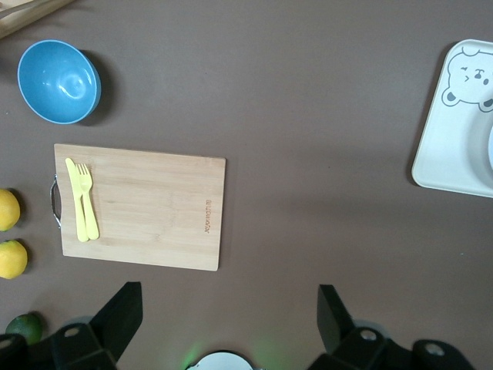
The cutting board @ column 158, row 200 has a width of 32.6 cm.
The cutting board @ column 158, row 200 appears at a camera distance of 59.2 cm.
